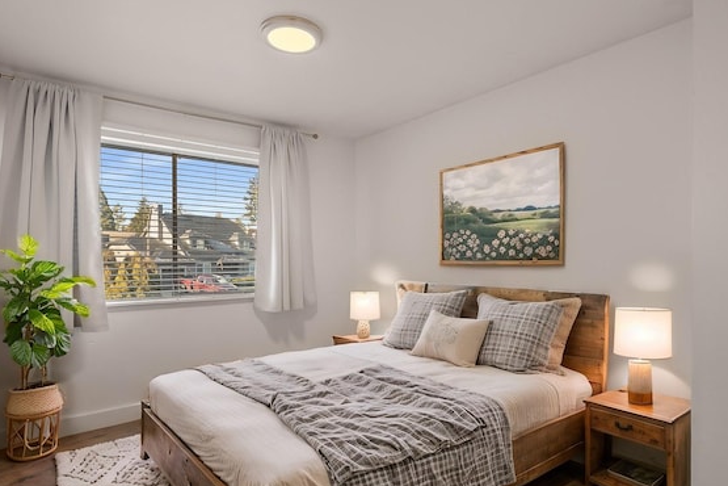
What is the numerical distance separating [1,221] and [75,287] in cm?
61

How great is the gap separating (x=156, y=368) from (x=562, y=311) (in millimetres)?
3096

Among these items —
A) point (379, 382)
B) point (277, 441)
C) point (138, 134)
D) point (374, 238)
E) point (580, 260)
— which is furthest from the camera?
point (374, 238)

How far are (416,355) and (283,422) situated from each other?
4.50 ft

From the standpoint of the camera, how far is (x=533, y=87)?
10.6 feet

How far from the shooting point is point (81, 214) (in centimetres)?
326

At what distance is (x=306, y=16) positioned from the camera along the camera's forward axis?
8.13ft

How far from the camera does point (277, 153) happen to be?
4.25m

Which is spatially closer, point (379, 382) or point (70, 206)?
point (379, 382)

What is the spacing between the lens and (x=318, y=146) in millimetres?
4645

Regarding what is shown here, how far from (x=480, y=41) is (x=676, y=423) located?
228 centimetres

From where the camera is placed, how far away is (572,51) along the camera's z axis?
2861mm

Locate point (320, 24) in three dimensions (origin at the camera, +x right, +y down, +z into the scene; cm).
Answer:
(-24, -120, 255)

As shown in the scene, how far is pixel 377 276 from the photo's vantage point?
460 cm

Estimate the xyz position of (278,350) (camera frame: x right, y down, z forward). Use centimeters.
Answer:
(-81, 103, 433)

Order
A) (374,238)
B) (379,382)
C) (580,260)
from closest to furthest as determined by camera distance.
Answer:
(379,382) < (580,260) < (374,238)

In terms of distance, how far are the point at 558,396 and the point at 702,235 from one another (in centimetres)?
110

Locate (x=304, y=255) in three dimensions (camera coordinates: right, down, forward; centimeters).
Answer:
(-57, 12, 441)

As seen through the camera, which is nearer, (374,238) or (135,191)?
(135,191)

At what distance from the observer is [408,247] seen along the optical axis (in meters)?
4.25

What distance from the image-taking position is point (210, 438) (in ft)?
6.22

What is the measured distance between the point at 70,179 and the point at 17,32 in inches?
37.3
